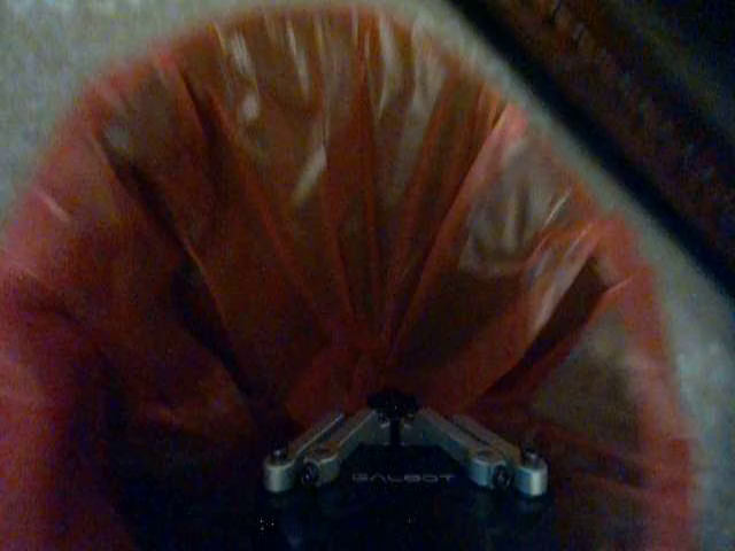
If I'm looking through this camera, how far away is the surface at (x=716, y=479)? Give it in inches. 21.5 inches
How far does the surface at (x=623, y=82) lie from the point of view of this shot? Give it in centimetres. 50.7 centimetres
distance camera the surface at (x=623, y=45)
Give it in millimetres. 488 millimetres
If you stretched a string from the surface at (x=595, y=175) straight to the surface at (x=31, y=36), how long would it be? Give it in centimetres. 77.1 centimetres
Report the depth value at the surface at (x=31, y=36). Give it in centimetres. 36.1 centimetres
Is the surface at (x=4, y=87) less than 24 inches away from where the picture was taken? Yes
